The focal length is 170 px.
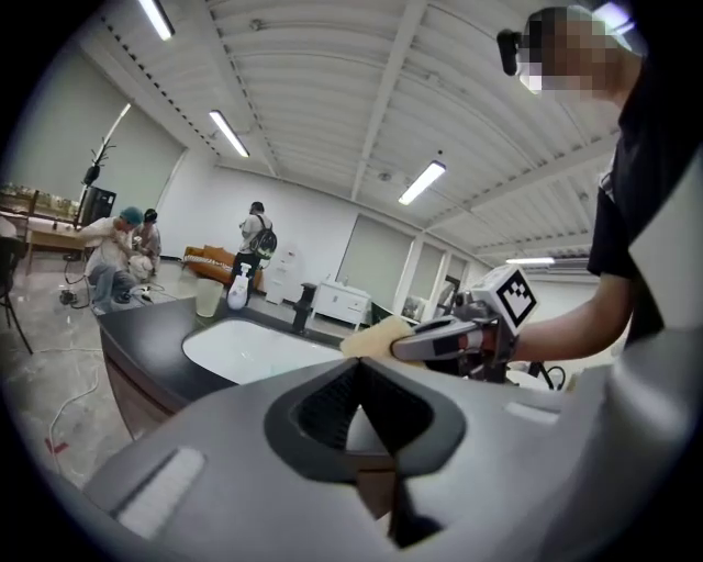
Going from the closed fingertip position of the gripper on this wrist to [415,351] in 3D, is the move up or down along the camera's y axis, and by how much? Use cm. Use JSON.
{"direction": "down", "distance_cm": 3.4}

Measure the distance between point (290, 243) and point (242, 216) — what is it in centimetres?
142.5

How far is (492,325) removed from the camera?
16.8 centimetres

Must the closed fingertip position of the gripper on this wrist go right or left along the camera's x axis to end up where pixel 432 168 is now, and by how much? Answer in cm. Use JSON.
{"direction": "right", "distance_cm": 91.9}

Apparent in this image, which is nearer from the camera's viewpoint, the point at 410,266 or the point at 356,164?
the point at 356,164

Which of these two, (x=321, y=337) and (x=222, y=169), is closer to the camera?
(x=321, y=337)

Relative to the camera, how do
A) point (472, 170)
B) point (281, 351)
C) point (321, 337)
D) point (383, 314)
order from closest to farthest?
point (281, 351)
point (321, 337)
point (472, 170)
point (383, 314)

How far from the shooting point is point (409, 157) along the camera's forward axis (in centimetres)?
200.9

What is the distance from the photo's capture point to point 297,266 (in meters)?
3.621

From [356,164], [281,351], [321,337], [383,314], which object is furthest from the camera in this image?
[383,314]

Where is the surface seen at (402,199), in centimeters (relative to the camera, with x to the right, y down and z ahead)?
(80.8, -136.3, 261.4)

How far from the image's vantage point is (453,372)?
21.3 cm

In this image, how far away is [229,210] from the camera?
3272 mm

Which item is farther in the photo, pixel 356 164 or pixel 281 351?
pixel 356 164

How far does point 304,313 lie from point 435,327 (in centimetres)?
45.0

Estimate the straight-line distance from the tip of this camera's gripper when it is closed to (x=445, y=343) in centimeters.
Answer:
11.7

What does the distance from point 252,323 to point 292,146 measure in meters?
3.274

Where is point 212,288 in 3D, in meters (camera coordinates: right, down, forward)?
(-0.415, 0.028, 0.392)

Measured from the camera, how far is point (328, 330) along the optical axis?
2887 mm

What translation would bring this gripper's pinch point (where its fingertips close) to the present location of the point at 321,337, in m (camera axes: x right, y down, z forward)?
(-0.135, 0.168, 0.481)

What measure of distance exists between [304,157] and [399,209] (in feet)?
7.680

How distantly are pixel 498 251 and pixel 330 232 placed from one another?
404.8 centimetres

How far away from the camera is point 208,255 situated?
9.988 feet

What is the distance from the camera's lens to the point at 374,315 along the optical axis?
353.0cm

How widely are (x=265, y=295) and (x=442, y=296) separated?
4578mm

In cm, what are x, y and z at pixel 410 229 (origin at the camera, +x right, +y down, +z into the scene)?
(140.1, -124.4, 401.1)

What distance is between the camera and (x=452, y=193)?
2404 mm
